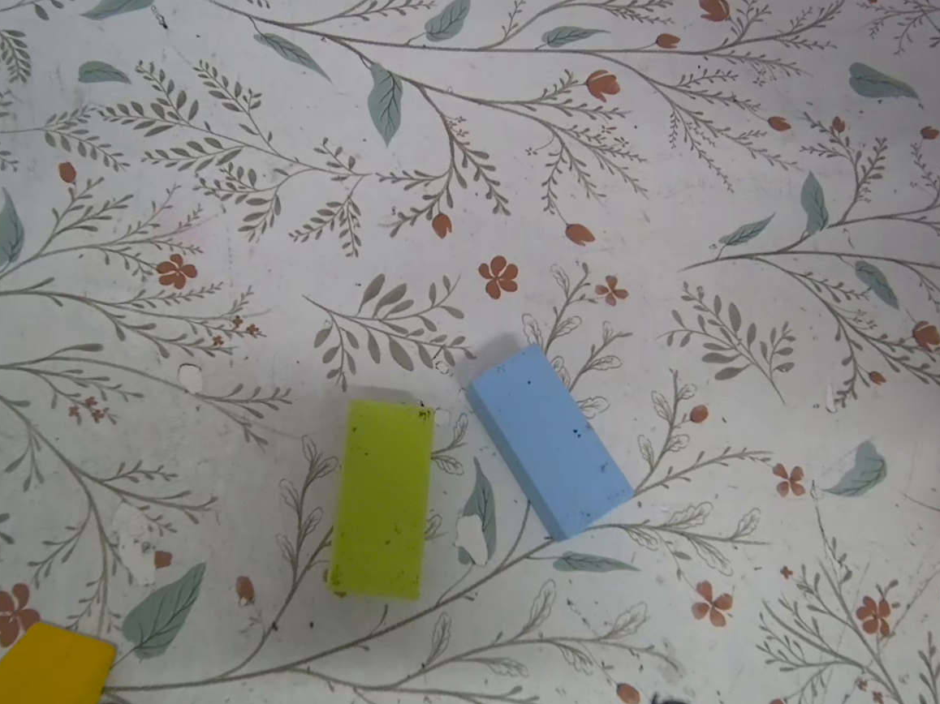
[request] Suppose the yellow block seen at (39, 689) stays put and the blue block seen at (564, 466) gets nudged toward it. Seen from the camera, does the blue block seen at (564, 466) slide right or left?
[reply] left
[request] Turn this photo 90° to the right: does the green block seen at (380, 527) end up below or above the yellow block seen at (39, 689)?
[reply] below
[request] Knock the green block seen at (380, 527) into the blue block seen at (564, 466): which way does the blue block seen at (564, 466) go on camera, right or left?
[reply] right
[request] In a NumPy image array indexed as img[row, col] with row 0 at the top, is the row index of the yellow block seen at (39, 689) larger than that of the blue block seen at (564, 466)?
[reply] yes
